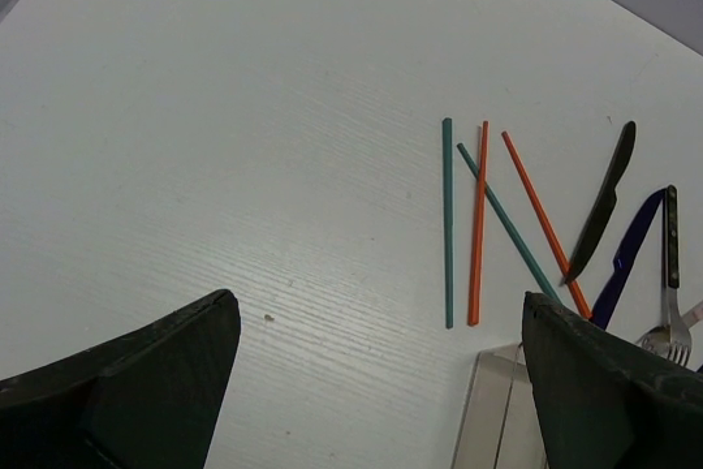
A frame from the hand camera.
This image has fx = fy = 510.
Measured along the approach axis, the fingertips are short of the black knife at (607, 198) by 10.7 inches.
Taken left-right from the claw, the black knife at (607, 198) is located 8.3 inches to the right.
